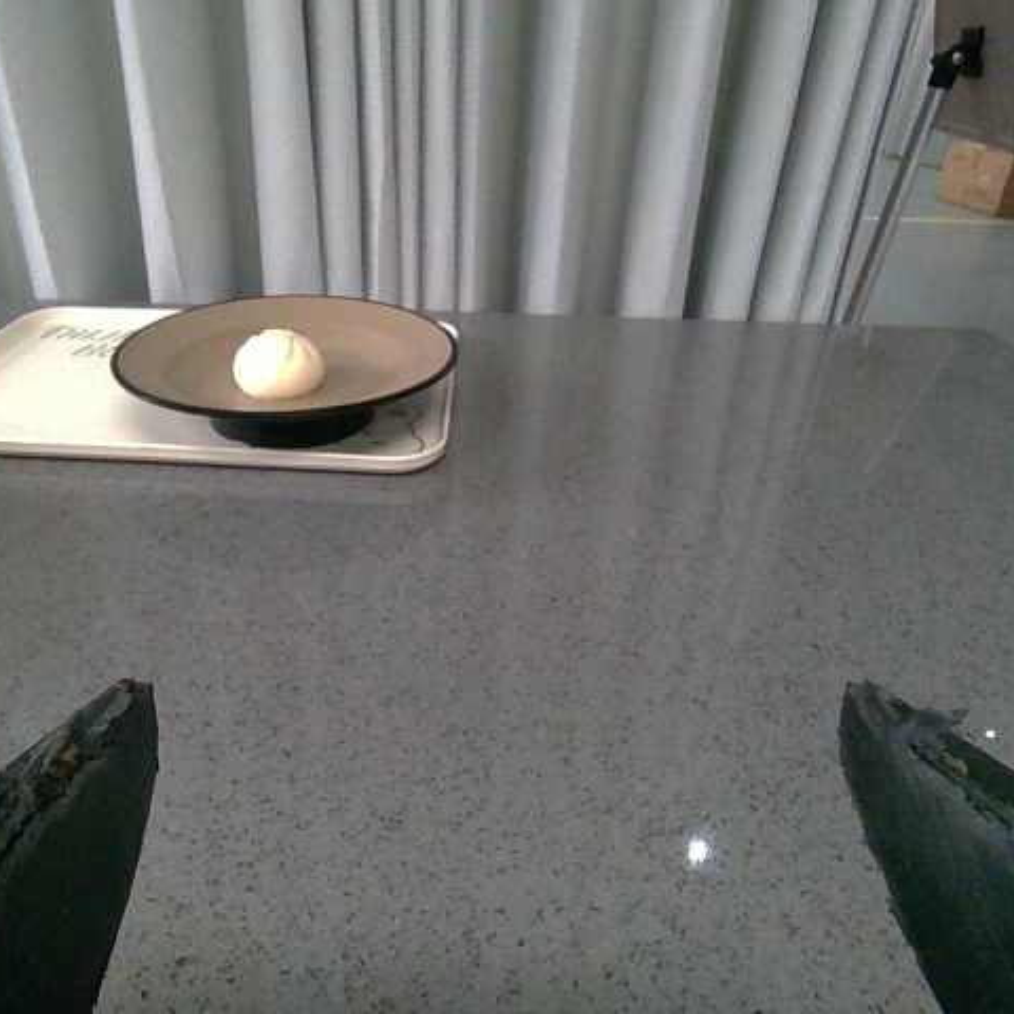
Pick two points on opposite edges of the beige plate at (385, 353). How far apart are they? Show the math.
Actual size ≈ 21.7 cm
Edge pixels: (115, 357), (455, 357)
Apparent size = 455 - 115 = 340 px
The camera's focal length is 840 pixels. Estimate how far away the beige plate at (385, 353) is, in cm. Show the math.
Distance from the camera = focal length × actual size / apparent size = 840 × 21.7 / 340 = 53.6 cm
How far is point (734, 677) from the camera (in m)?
0.351
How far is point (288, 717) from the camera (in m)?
0.328
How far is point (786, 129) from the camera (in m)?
0.688
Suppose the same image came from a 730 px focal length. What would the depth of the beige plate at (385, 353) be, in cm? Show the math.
Distance from the camera = focal length × actual size / apparent size = 730 × 21.7 / 340 = 46.6 cm
